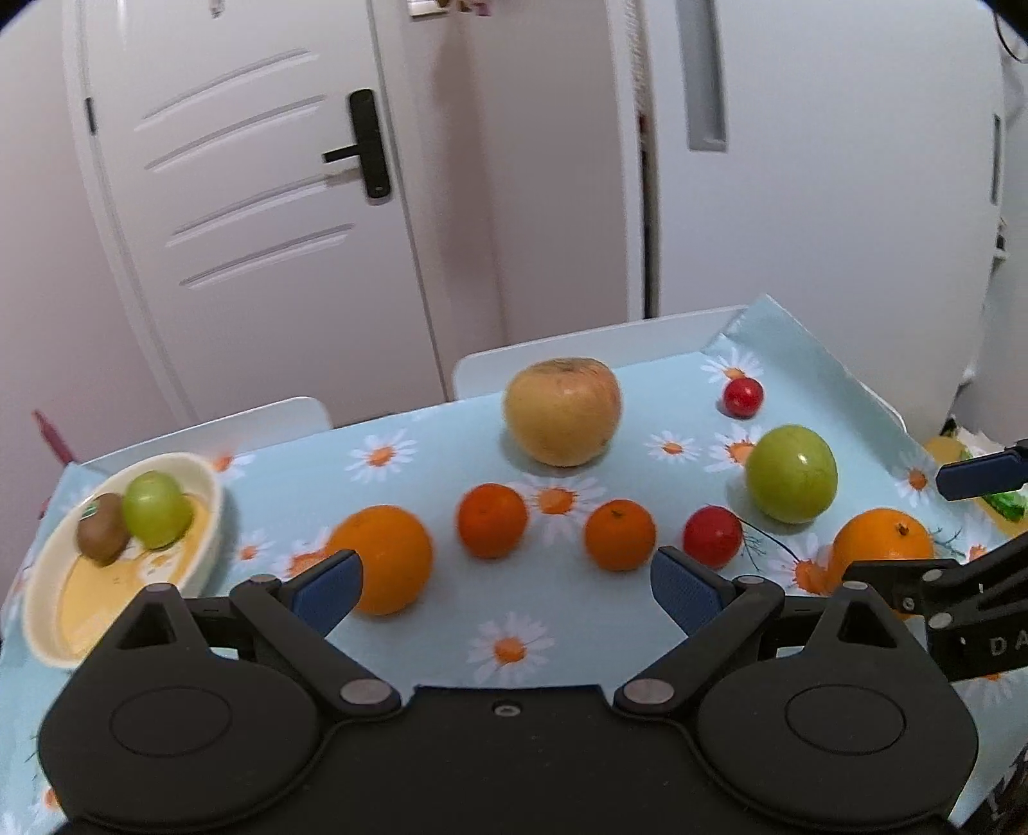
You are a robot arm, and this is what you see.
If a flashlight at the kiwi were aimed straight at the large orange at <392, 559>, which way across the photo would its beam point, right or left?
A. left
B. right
B
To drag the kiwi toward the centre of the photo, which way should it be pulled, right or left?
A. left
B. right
B
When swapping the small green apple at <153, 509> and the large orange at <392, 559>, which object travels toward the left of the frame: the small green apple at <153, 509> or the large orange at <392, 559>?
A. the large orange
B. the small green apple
A
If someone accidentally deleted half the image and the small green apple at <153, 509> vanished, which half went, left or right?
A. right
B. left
B
